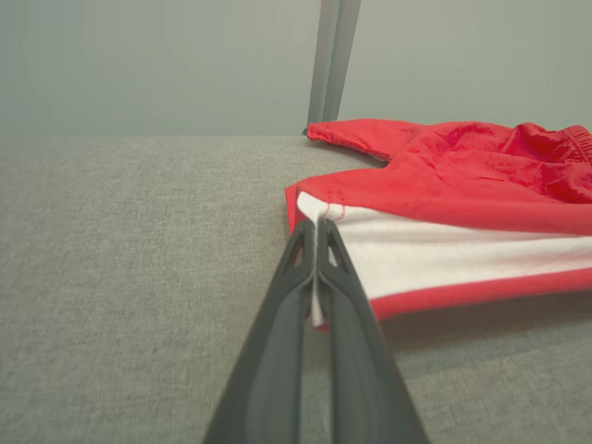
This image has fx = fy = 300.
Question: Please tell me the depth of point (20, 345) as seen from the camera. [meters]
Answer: 0.128 m

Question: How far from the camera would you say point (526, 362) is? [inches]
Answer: 5.7 in

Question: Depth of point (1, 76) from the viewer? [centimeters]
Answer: 42.9 cm

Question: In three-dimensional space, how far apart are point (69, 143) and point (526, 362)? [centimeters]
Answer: 33.4 cm

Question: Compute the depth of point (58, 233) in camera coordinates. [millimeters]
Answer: 172 mm

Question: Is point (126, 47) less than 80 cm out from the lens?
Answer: Yes

